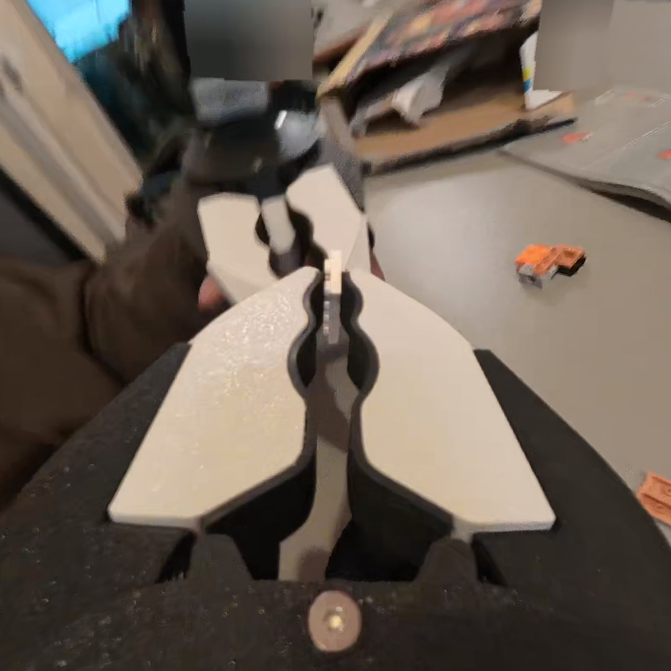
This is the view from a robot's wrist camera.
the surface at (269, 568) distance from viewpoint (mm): 226
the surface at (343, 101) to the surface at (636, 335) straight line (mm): 456
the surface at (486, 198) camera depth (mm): 368
